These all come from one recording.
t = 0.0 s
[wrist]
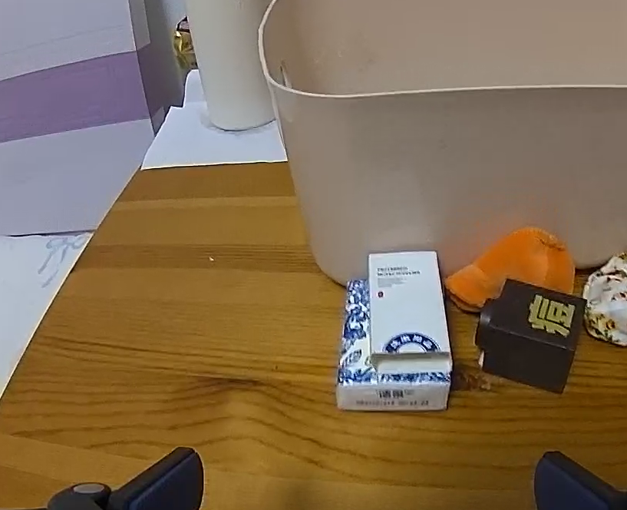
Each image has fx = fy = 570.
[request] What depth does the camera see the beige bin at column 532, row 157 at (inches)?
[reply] Its depth is about 8.8 inches.
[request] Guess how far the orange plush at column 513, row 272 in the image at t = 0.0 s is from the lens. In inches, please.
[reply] It's roughly 9.7 inches from the lens.
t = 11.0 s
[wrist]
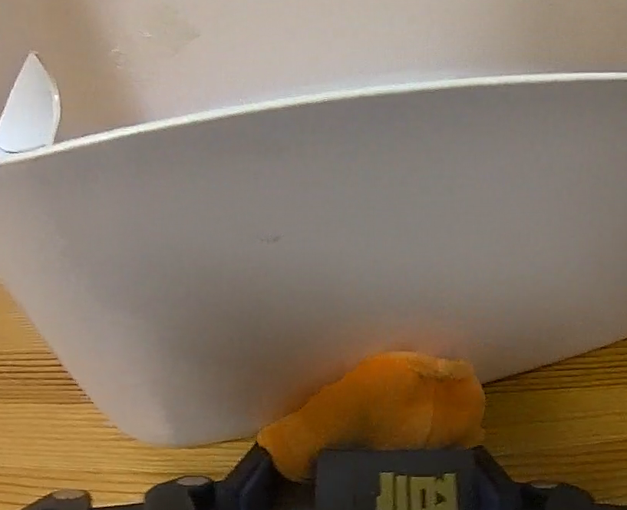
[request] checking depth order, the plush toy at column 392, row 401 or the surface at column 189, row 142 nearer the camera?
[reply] The surface at column 189, row 142 is closer.
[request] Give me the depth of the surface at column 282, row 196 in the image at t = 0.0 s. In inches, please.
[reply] Depth: 14.8 inches.
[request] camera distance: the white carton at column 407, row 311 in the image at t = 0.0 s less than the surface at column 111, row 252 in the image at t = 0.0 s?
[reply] yes
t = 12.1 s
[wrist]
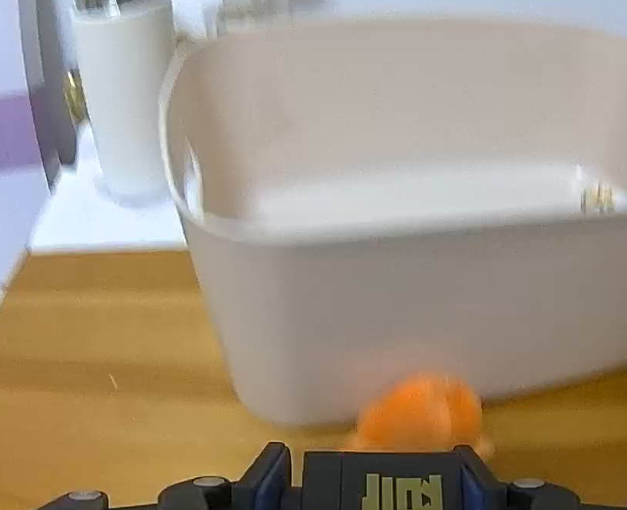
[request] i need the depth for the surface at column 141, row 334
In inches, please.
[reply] Depth: 11.5 inches.
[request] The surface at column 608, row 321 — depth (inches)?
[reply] Roughly 8.3 inches from the viewpoint.
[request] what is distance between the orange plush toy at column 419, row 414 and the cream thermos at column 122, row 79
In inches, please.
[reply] They're about 10.3 inches apart.
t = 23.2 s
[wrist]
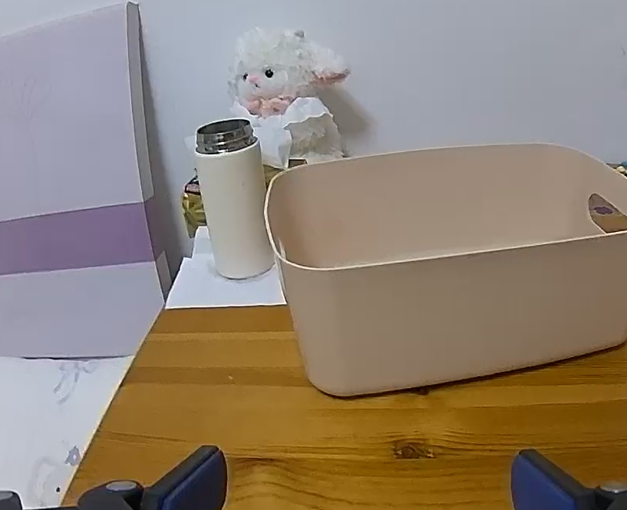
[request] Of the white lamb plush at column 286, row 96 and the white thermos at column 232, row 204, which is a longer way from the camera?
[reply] Looks like the white lamb plush.
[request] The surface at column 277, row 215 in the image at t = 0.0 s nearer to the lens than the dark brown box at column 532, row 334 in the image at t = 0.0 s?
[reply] no
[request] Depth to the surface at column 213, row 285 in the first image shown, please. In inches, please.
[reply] 12.6 inches.
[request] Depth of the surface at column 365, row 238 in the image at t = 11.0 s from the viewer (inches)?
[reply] That's 4.0 inches.
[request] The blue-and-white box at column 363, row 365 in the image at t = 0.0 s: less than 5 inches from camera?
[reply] no
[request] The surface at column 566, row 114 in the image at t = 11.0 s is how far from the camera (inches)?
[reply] The camera is 3.5 inches from the surface at column 566, row 114 in the image at t = 11.0 s.
